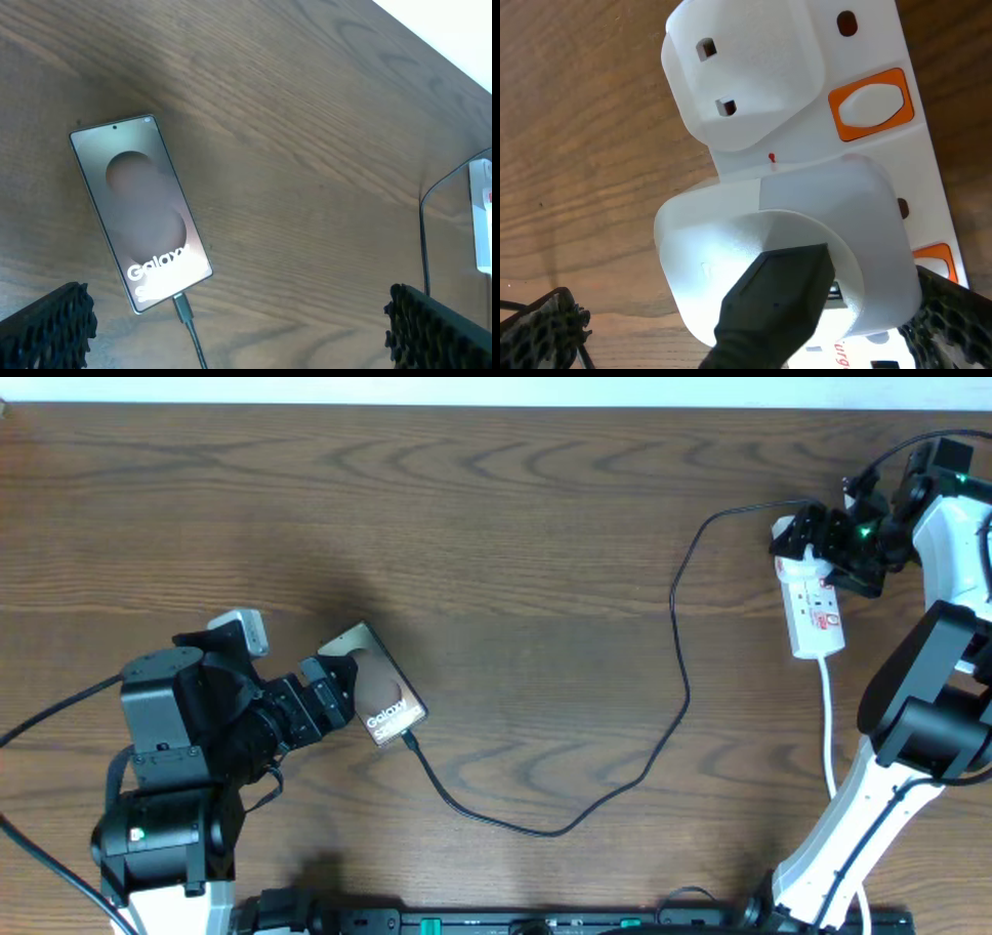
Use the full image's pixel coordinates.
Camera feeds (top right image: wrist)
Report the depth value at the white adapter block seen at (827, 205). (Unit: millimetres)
Roughly 77 millimetres.
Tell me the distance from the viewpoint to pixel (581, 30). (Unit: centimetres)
I'd estimate 14.8 centimetres.
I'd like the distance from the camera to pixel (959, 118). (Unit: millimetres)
It's about 110 millimetres away.
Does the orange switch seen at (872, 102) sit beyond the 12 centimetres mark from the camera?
nope
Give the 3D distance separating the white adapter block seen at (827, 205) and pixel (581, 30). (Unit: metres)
It's about 0.140 metres.
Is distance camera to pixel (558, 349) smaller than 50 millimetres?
nope
